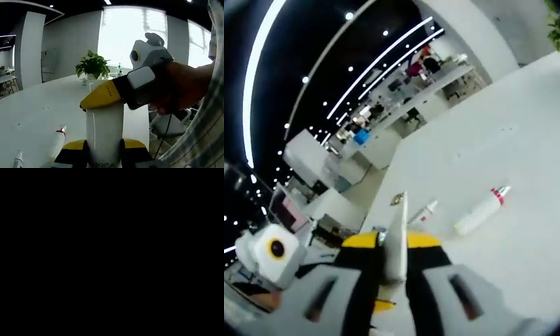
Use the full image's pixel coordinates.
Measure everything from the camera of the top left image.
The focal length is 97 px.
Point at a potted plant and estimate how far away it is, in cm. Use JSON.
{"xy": [93, 65], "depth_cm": 95.5}
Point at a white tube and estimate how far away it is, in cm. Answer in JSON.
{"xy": [104, 133], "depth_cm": 10.3}
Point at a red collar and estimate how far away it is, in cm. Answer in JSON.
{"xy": [60, 131], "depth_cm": 32.4}
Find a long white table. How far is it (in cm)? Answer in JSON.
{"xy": [19, 113], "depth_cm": 43.1}
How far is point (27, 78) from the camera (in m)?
2.020
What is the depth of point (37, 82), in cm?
237.0
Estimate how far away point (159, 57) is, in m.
0.124
